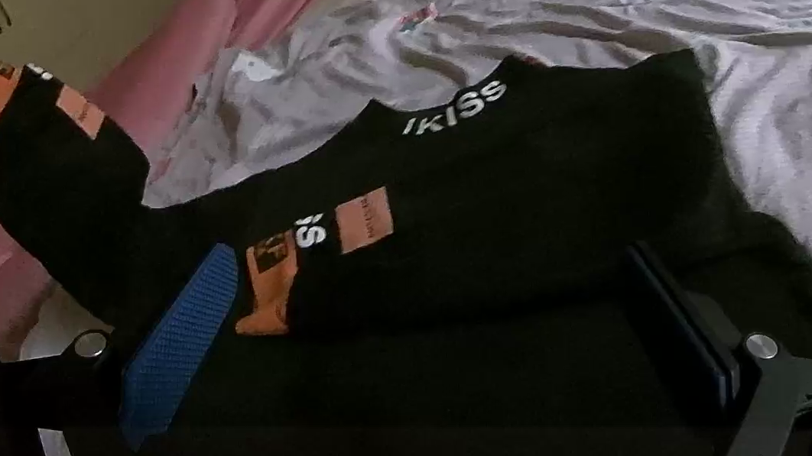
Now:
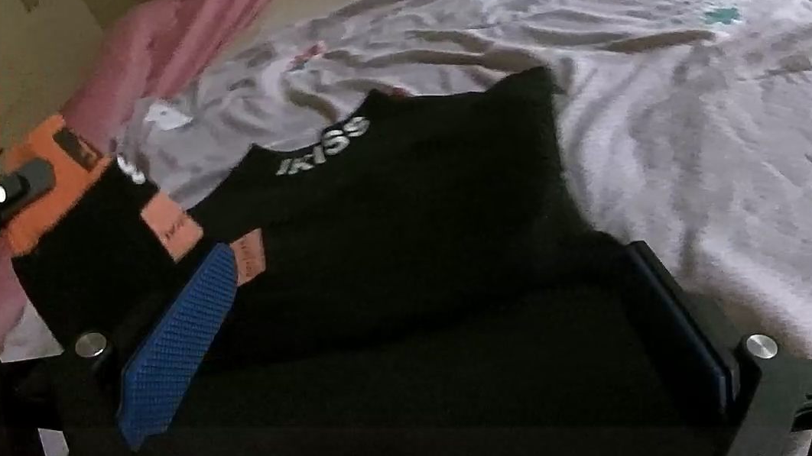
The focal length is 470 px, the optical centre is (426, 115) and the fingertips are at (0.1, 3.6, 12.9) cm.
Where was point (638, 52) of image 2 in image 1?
[777, 47]
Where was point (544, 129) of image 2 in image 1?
[702, 110]
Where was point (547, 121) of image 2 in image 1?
[704, 104]
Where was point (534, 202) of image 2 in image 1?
[696, 179]
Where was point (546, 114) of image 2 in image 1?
[701, 96]
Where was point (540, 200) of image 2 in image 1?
[704, 177]
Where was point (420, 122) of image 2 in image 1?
[565, 92]
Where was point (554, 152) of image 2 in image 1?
[713, 133]
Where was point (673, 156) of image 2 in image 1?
out of view
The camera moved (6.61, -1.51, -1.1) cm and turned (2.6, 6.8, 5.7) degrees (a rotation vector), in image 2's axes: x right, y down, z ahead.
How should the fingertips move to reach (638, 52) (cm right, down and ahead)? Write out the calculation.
Same point in image 1: (777, 47)
Lens distortion: too large to triangulate
Depth ≈ 32.8 cm
Right of the camera ≈ 16.1 cm
Down from the camera ≈ -4.8 cm
From the fingertips = (right, down, depth) - fingertips = (16.1, -4.8, 32.8) - (0.1, 3.6, 12.9) = (16.0, -8.4, 19.9) cm
Between the fingers? no
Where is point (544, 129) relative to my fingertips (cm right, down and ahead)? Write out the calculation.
Same point in image 1: (702, 110)
Lens distortion: too large to triangulate
Depth ≈ 28.5 cm
Right of the camera ≈ 7.3 cm
Down from the camera ≈ 0.9 cm
From the fingertips = (right, down, depth) - fingertips = (7.3, 0.9, 28.5) - (0.1, 3.6, 12.9) = (7.2, -2.7, 15.6) cm
Between the fingers? no
